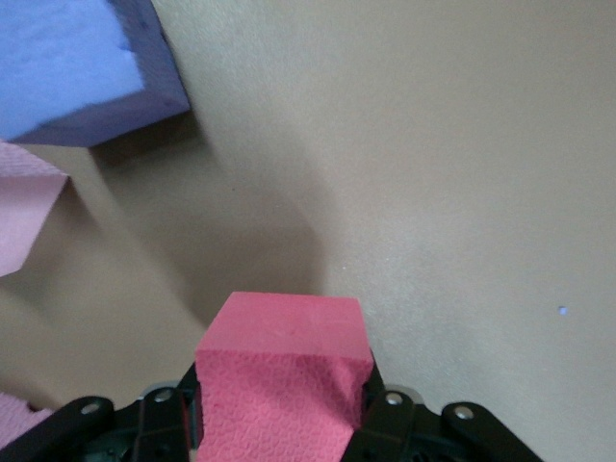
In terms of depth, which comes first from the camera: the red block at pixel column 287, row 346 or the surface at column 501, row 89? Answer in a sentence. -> In this photo, of the red block at pixel column 287, row 346 and the surface at column 501, row 89, the one closer to the camera is the red block at pixel column 287, row 346.
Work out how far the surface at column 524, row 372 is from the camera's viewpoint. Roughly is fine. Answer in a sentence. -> The camera sees the surface at column 524, row 372 at a depth of 0.23 m.
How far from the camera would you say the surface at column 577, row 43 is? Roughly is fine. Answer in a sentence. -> From the viewpoint of this photo, the surface at column 577, row 43 is 0.20 m away.
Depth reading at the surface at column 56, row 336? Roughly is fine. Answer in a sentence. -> From the viewpoint of this photo, the surface at column 56, row 336 is 0.22 m away.
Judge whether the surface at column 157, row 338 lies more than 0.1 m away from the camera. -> Yes.
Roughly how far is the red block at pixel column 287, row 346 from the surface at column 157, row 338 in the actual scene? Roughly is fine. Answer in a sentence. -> As the crow flies, the red block at pixel column 287, row 346 to the surface at column 157, row 338 is 0.12 m.
